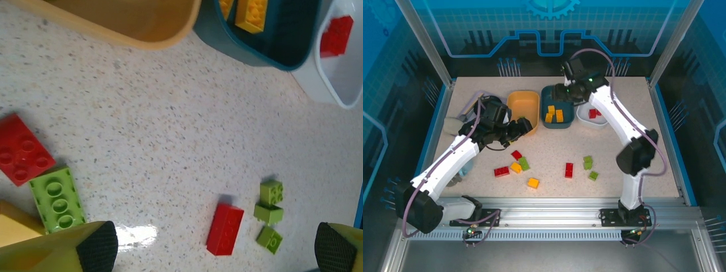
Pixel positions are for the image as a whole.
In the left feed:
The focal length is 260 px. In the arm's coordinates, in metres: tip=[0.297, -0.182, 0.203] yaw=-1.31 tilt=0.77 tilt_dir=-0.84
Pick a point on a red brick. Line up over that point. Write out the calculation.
Red brick: at (336, 35)
Where the gripper would land: (83, 153)
Offset right in the image ~ 0.371 m
Offset up in the image ~ 0.150 m
Image right, in the arm's axes = (cos(yaw), sin(yaw)) = (cos(-1.31), sin(-1.31)) = (0.258, -0.966)
Image up, in the arm's axes = (-sin(yaw), cos(yaw)) = (0.966, 0.258)
Move = offset right * image right + offset up * image up = 0.371 * (0.258, -0.966) + 0.150 * (0.966, 0.258) = (0.241, -0.320) m
Goal = tip + move = (0.297, -0.182) + (0.241, -0.320) = (0.538, -0.502) m
Distance to move = sqrt(0.241**2 + (-0.320)**2) = 0.401 m
Lined up to begin with (within 0.02 m)? 0.401 >= 0.02, so no
